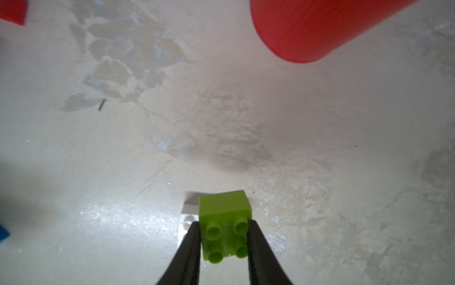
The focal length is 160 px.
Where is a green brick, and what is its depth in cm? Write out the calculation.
Location: (225, 209)
Edges: (200, 229), (248, 224)
Size in pixels = √((248 - 200)² + (229 - 224)²) = 48 px
True size ≈ 2.7 cm
Depth = focal length × true size / size in pixels = 160 × 2.7 / 48 = 9.0 cm
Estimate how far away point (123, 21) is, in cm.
14.7
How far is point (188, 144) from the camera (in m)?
0.16
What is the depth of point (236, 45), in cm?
16.0
